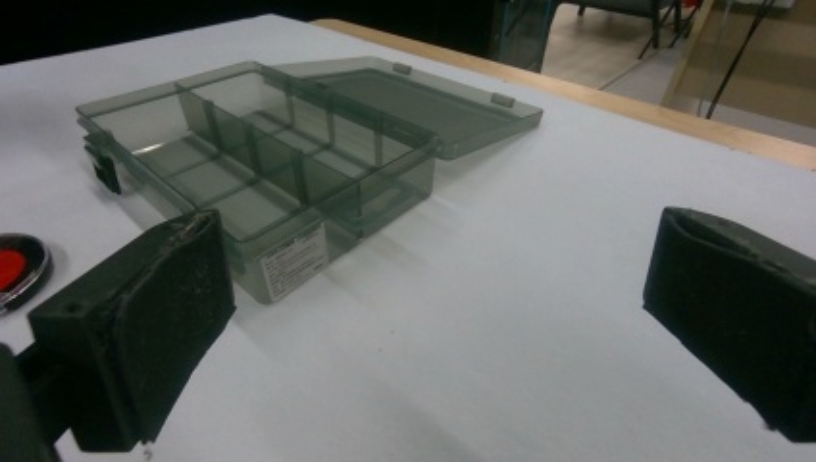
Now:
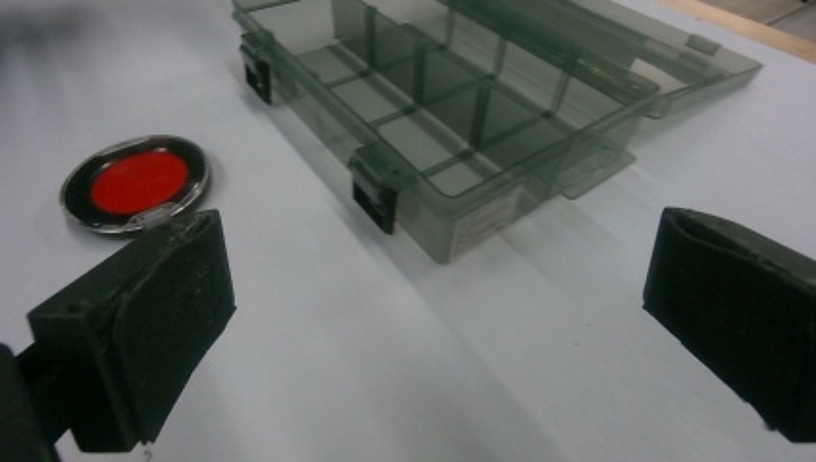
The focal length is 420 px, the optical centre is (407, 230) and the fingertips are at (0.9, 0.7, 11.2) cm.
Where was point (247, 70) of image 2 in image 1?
[94, 166]
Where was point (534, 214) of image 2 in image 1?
[353, 251]
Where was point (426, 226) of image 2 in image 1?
[249, 275]
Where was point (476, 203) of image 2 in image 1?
[276, 244]
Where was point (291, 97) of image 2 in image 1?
[140, 184]
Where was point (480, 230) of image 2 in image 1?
[295, 269]
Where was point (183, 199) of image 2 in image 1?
[16, 287]
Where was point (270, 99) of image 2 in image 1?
[119, 189]
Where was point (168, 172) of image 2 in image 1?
[3, 266]
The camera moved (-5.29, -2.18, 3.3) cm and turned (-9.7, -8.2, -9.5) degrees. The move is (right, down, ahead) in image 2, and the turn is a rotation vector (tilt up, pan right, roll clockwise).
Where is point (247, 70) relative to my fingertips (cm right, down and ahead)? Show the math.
In image 1: (94, 166)
Lens distortion: small
Corrected for the turn = (94, 166) rotated by (9.7, 8.2, 9.5) degrees = (186, 55)
Parallax in x = 186 − 247 = -61 px
Pixels from centre = 186 − 407 = -221 px
Depth = (focal length × move right − pixels from centre × move ahead) / parallax = (420 × (-5.29) − (-221) × 3.3) / (-61) = (-2221.8 − (-729.3)) / (-61) = -1492.5 / (-61) = 24.5 cm
Right of the camera = (x − centre x) × depth / focal length = (247 − 407) × 24.5 / 420 = -9.3 cm
Down from the camera = (y − centre y) × depth / focal length = (70 − 230) × 24.5 / 420 = -9.3 cm
Offset = (right, down, depth) − fingertips = (-9.3, -9.3, 24.5) − (0.9, 0.7, 11.2) = (-10.2, -10.0, 13.3) cm
Between the fingers? no
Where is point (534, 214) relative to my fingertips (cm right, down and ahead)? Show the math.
In image 1: (353, 251)
Lens distortion: small
Corrected for the turn = (353, 251) rotated by (9.7, 8.2, 9.5) degrees = (416, 176)
Parallax in x = 416 − 534 = -118 px
Pixels from centre = 416 − 407 = 9 px
Depth = (focal length × move right − pixels from centre × move ahead) / parallax = (420 × (-5.29) − 9 × 3.3) / (-118) = (-2221.8 − 29.7) / (-118) = -2251.5 / (-118) = 19.1 cm
Right of the camera = (x − centre x) × depth / focal length = (534 − 407) × 19.1 / 420 = 5.8 cm
Down from the camera = (y − centre y) × depth / focal length = (214 − 230) × 19.1 / 420 = -0.7 cm
Offset = (right, down, depth) − fingertips = (5.8, -0.7, 19.1) − (0.9, 0.7, 11.2) = (4.9, -1.4, 7.9) cm
Between the fingers? no
